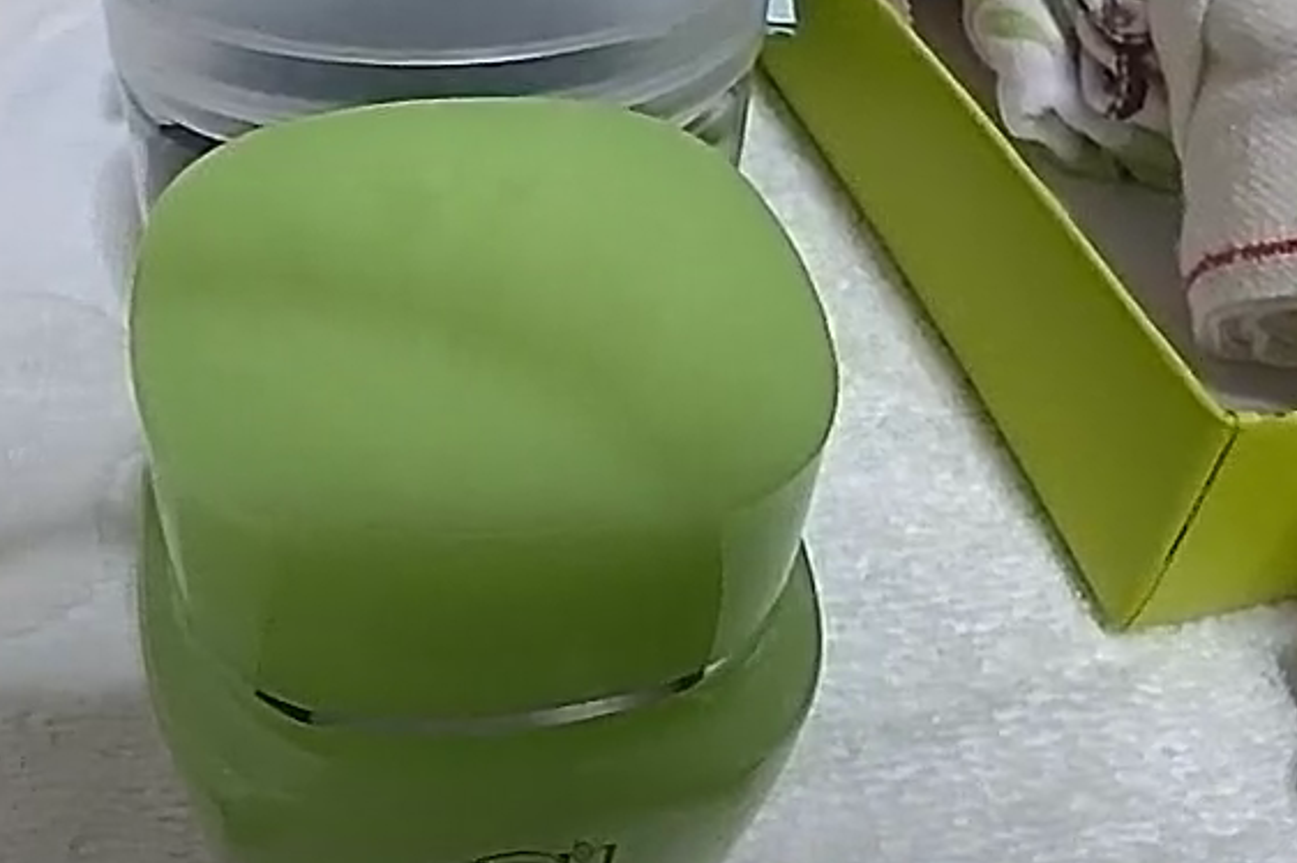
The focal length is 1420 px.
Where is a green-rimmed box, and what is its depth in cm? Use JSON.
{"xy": [1180, 494], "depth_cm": 13.5}
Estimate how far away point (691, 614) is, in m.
0.090
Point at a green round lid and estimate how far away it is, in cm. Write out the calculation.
Pixel: (488, 391)
Edges: (141, 421), (833, 396)
Size in the image = √((833 - 141)² + (421 - 396)²) = 692 px
Real size ≈ 4.4 cm
Depth = focal length · real size / size in the image = 1420 · 4.4 / 692 = 9.0 cm
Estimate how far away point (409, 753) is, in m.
0.094
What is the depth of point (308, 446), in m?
0.085
